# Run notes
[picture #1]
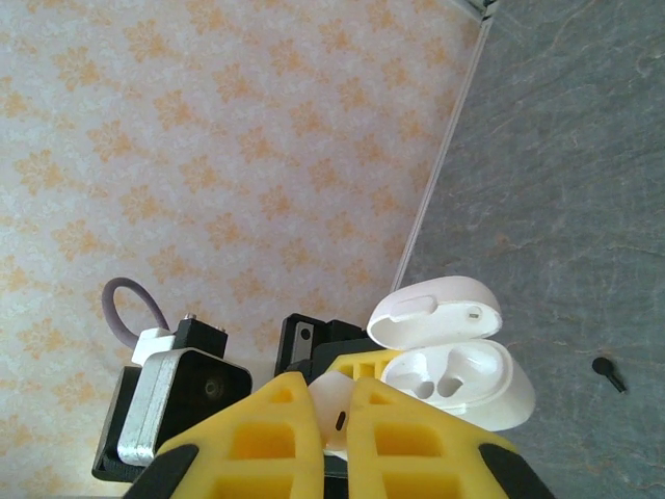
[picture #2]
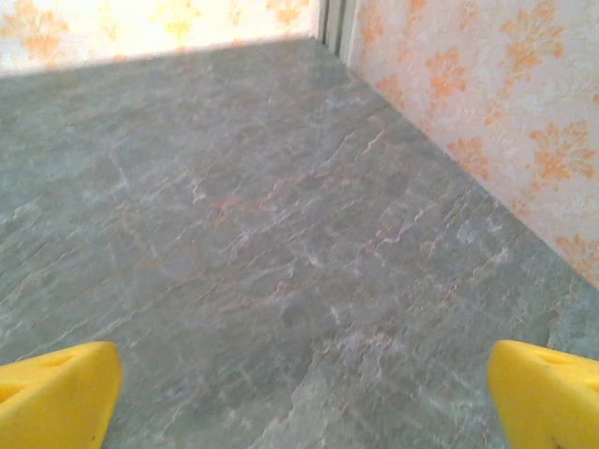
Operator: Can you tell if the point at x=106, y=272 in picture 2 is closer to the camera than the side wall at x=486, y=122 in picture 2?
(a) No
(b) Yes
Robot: (b)
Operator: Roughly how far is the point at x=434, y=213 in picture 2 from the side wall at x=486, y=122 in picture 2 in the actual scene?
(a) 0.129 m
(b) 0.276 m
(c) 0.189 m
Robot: (a)
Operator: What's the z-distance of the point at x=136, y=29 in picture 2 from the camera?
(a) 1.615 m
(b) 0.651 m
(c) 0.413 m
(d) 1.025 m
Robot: (c)
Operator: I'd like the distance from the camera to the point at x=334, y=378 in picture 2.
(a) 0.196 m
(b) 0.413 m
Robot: (a)
